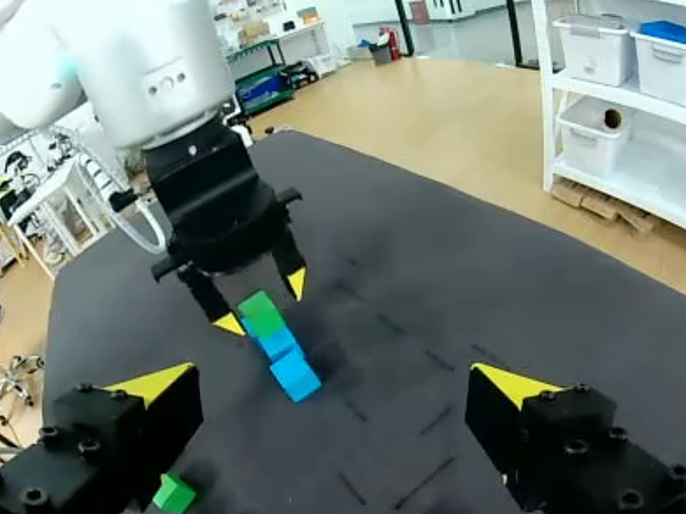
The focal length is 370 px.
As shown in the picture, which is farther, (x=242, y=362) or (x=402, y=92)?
(x=402, y=92)

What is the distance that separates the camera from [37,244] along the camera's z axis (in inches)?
112.47

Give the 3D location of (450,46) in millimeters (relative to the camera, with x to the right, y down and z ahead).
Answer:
(1206, -2360, 3567)

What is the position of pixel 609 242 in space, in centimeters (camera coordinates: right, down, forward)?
(107.6, -4.4, 121.8)

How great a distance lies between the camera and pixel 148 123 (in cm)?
17.9

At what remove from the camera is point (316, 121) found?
3070mm

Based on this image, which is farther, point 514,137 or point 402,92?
point 402,92

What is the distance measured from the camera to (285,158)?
0.74m

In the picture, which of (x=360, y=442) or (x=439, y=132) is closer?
(x=360, y=442)

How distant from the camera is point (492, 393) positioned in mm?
89

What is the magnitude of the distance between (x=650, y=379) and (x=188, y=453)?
42.6 centimetres

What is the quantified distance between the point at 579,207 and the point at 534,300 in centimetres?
141.8

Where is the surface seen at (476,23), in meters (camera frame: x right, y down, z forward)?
(1.373, -2.384, 3.081)

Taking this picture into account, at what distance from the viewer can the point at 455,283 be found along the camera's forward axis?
1.238 ft

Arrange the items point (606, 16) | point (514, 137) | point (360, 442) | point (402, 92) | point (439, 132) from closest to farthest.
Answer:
1. point (360, 442)
2. point (606, 16)
3. point (514, 137)
4. point (439, 132)
5. point (402, 92)

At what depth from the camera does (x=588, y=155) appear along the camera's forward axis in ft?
4.13

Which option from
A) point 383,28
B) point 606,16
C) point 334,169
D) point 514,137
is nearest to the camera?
point 334,169

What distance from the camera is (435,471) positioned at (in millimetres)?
242

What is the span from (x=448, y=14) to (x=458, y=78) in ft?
3.33

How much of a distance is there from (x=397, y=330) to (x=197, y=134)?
0.25m

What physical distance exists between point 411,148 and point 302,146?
1635 millimetres

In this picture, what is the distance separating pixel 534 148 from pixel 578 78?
0.79m

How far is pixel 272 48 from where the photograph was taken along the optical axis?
385.7 cm
